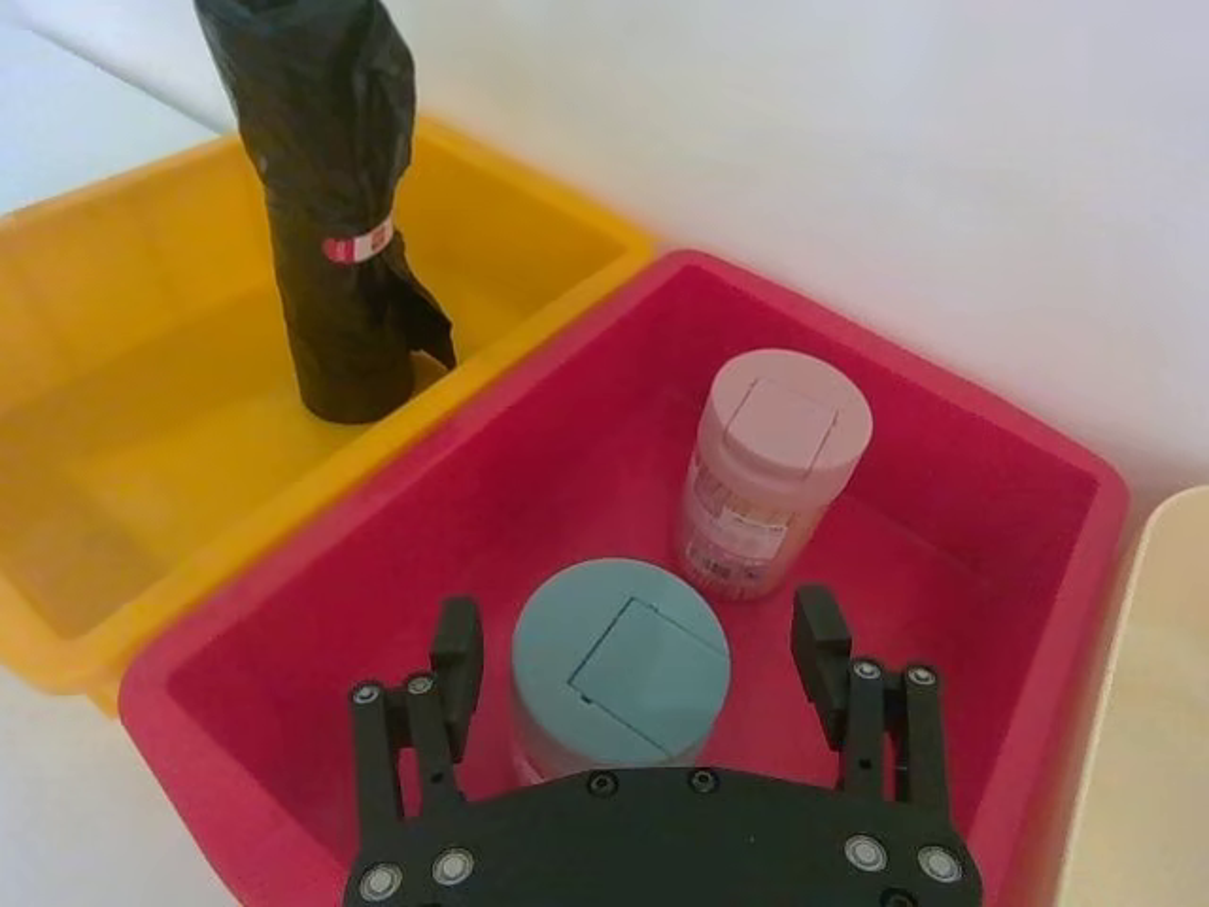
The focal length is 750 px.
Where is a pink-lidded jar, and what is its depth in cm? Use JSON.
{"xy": [786, 424], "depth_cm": 21.8}
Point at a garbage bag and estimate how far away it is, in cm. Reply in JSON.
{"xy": [316, 74], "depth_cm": 19.2}
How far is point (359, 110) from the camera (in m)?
0.203
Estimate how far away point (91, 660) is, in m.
0.165
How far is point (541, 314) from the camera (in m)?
0.259
